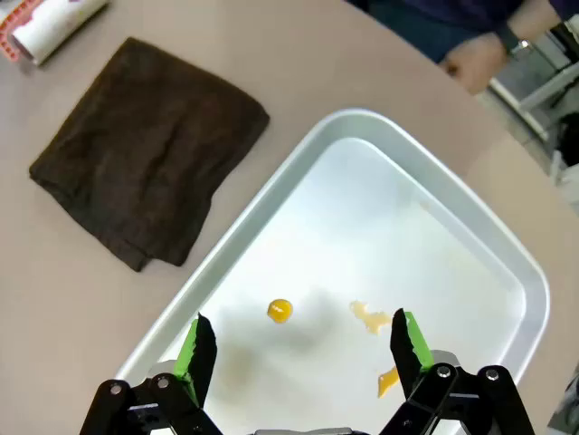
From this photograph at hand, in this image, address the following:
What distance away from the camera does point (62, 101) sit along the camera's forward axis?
25.1 centimetres

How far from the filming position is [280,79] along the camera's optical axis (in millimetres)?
284

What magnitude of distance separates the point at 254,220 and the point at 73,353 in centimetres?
19.0

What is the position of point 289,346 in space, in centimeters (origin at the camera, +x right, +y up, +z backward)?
(0.0, -9.4, -24.1)

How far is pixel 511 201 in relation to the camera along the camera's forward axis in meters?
0.30

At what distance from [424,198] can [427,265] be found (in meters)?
0.06

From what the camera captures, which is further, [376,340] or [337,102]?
[337,102]

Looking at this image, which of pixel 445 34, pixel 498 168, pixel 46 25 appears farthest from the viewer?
pixel 445 34

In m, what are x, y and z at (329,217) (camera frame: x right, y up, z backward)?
(0.032, 0.005, -0.263)

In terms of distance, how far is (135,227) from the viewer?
231 millimetres

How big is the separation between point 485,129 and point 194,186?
0.31 meters

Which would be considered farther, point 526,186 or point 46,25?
point 526,186

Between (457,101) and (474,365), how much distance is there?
0.27 metres

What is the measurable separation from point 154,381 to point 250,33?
12.25 inches

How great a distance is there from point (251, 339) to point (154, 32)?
0.30m

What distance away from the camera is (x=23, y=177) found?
0.23m

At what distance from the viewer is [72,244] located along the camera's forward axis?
0.764ft

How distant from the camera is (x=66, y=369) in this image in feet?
0.70

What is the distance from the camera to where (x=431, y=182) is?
273mm

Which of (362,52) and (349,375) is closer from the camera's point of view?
(349,375)

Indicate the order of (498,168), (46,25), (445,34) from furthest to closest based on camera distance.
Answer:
(445,34) > (498,168) > (46,25)

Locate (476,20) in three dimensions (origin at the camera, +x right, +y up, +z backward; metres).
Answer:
(0.267, 0.291, -0.355)

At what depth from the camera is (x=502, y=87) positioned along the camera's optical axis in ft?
3.72
